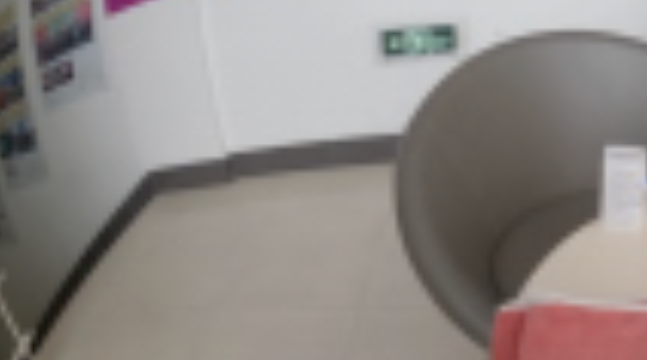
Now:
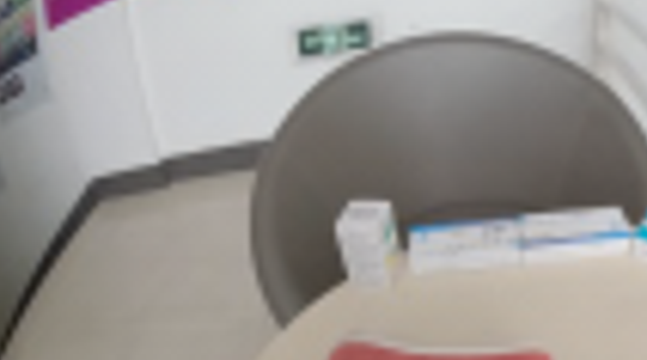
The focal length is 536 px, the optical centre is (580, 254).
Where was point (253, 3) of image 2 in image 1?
[336, 1]
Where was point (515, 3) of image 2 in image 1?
[599, 14]
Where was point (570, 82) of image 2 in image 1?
out of view
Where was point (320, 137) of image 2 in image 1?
[463, 118]
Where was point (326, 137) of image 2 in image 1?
[469, 118]
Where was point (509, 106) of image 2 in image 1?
[640, 101]
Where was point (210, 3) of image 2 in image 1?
out of view
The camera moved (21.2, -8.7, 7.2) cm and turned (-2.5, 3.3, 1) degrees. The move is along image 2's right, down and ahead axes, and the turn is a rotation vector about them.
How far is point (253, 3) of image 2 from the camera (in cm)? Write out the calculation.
Match in image 1: (336, 1)
Lens distortion: too large to triangulate
Depth by eye ~ 178.1 cm
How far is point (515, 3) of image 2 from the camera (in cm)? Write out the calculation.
Match in image 1: (599, 14)
Lens distortion: too large to triangulate
Depth by eye ~ 205.2 cm
